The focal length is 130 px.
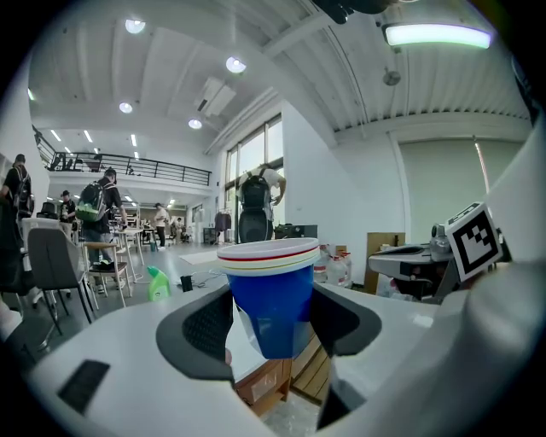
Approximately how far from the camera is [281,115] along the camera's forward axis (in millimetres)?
3567

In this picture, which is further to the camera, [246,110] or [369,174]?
[246,110]

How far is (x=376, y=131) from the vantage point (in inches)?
63.40

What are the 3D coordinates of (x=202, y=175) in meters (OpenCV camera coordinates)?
(-3.413, -2.145, 5.768)

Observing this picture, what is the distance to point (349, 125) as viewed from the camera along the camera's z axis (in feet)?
6.145

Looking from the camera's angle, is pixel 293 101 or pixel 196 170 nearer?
pixel 293 101

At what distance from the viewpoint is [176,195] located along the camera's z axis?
17.128 ft

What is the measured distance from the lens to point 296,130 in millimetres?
2757

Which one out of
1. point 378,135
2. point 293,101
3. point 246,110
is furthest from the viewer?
point 246,110

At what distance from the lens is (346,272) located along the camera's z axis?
1.546 m

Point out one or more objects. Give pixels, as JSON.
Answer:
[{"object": "blue cup", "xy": [273, 307]}]

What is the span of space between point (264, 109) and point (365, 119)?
10.562 feet

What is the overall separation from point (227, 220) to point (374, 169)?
4704 millimetres

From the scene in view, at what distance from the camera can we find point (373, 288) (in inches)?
64.95

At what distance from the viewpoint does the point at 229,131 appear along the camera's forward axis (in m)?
4.557

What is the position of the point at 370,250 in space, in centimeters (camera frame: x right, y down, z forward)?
(162.1, 52.2, 179.1)

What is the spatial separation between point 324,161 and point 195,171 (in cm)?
580.1

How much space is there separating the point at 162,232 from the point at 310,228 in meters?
4.630
